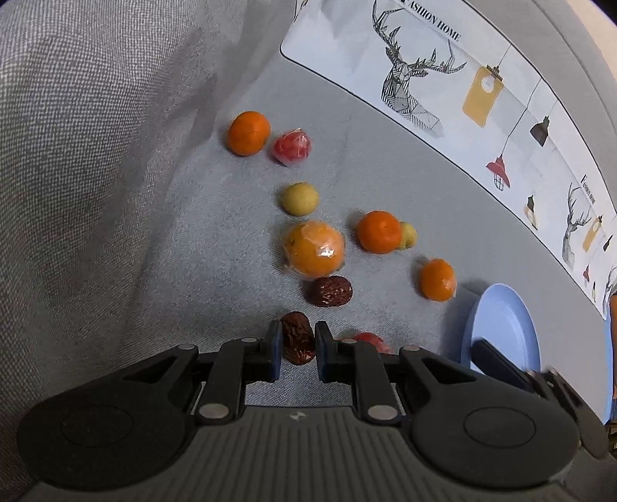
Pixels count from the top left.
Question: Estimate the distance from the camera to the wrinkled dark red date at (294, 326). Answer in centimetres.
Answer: 15.0

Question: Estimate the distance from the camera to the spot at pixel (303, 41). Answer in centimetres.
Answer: 31.2

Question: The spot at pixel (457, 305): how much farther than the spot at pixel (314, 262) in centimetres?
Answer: 8.6

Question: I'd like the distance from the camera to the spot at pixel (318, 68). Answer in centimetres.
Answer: 31.5

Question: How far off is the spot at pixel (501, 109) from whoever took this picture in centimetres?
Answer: 38.6

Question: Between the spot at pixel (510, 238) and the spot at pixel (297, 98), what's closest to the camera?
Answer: spot at pixel (297, 98)

